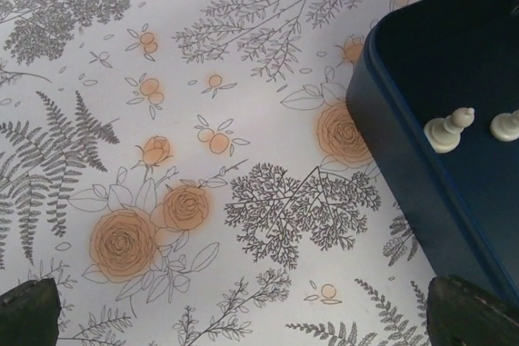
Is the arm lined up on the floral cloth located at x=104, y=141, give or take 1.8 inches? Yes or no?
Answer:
No
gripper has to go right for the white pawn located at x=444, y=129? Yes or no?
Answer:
Yes
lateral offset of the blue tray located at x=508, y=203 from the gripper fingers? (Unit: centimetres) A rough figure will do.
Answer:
Right: 14 centimetres
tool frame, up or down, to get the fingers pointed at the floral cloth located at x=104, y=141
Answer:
Down
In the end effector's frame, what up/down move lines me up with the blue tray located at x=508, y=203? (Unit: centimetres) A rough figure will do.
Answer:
Down: 4 centimetres
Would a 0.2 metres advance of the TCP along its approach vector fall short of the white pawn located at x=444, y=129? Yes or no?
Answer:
No
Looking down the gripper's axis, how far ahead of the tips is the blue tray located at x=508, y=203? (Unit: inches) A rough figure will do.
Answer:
~4 inches
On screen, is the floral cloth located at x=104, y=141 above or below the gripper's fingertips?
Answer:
Above
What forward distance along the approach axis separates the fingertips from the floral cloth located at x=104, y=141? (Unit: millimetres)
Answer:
~154 millimetres
